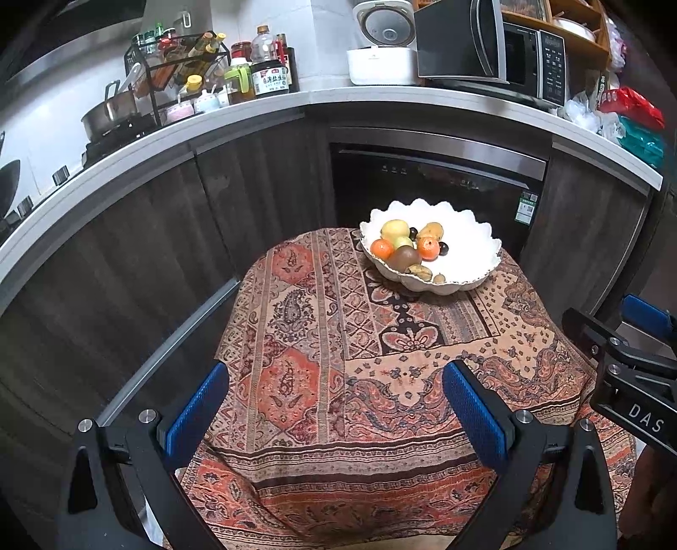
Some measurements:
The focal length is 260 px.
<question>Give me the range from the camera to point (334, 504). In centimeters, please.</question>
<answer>22 centimeters</answer>
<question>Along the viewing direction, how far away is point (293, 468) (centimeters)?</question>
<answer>26 centimeters</answer>
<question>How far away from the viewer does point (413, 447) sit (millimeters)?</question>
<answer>264 millimeters</answer>
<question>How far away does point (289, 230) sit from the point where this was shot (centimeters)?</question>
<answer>74 centimeters</answer>
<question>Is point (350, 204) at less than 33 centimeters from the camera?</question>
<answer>no</answer>
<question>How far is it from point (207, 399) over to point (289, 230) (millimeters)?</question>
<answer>695 millimeters</answer>
